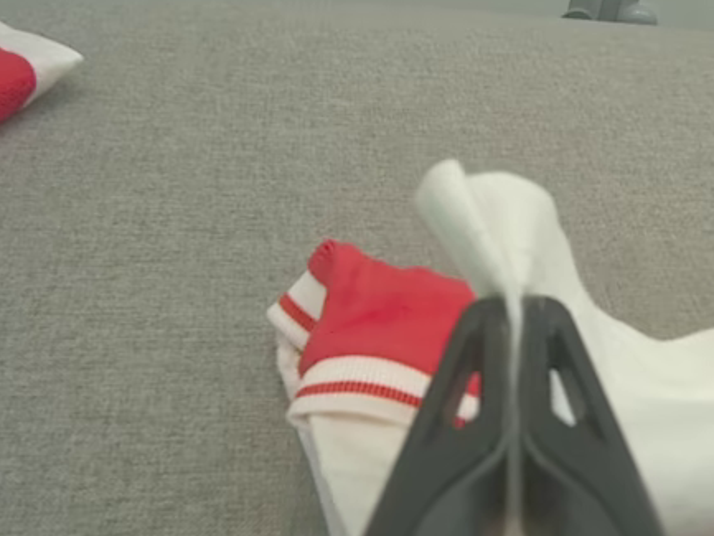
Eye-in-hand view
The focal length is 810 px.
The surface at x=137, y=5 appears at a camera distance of 0.35m.
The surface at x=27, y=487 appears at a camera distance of 0.19m.
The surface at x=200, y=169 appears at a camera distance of 0.27m.
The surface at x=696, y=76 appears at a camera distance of 0.33m.
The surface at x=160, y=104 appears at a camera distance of 0.29m.
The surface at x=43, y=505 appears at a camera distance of 0.18m.
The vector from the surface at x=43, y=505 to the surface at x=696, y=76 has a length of 0.29m.
